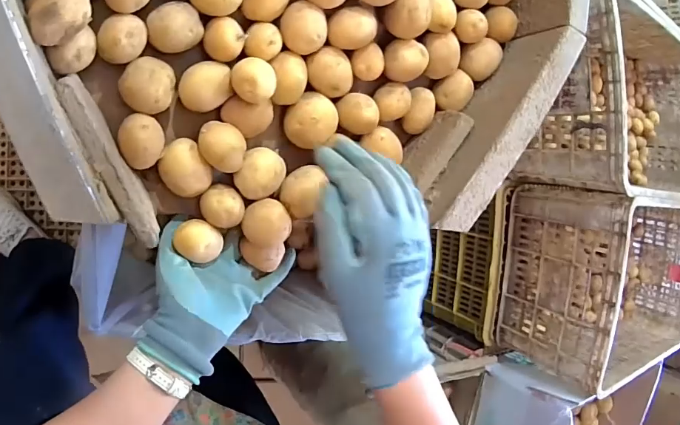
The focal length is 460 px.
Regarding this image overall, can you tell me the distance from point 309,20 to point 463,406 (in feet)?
2.620

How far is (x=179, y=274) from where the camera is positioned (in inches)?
15.86

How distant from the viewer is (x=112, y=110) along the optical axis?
1.171 ft

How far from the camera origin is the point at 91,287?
47.0 centimetres

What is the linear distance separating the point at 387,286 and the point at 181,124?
242 mm

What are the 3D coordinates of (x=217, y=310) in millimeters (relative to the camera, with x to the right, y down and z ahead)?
(-113, 92, 412)

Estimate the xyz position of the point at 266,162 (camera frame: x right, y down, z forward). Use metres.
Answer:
(-0.066, -0.045, 0.412)

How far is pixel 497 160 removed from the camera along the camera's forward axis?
16.58 inches

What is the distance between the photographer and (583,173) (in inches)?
28.36

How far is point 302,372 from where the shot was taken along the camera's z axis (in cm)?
97.6

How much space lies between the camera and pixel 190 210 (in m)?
0.436

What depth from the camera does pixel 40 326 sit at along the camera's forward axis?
39.3 centimetres

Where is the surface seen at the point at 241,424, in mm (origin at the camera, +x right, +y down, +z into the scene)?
(-165, 383, 747)

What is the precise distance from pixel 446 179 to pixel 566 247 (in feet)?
1.636

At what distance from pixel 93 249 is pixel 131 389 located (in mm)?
197

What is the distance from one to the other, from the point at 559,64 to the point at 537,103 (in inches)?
2.17

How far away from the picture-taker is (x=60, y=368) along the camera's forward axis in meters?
0.366

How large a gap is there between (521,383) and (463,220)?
0.567m
